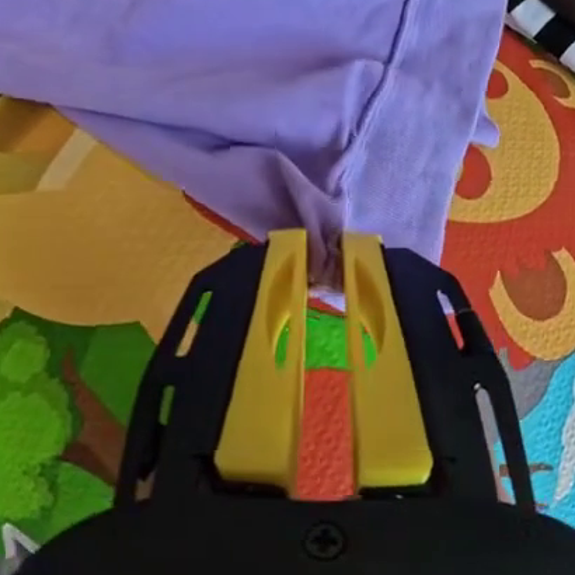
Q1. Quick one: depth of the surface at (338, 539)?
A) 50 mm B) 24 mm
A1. A

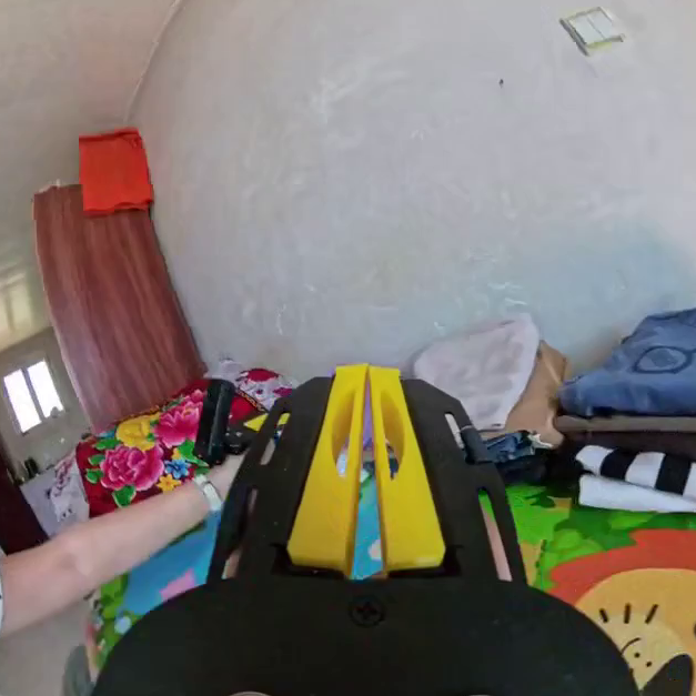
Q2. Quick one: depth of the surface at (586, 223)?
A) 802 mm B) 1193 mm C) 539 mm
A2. C

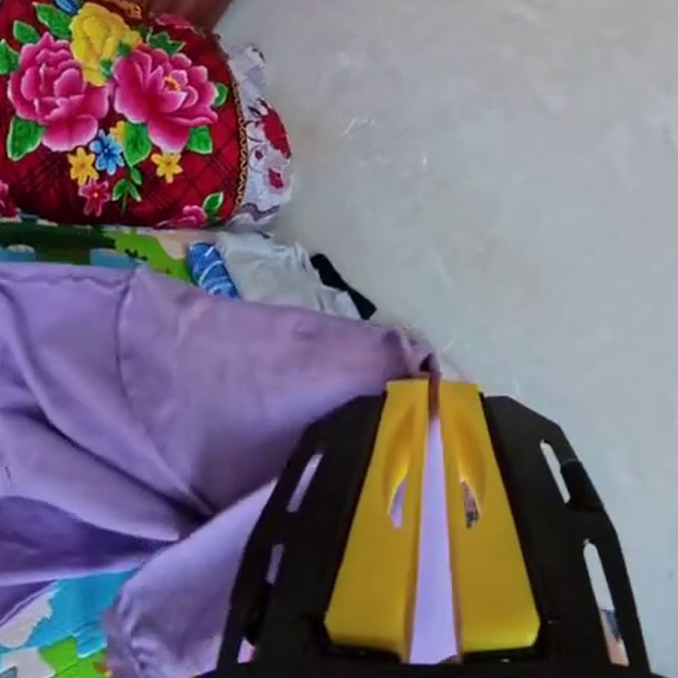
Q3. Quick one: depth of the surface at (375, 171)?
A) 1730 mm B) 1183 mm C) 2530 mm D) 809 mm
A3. B

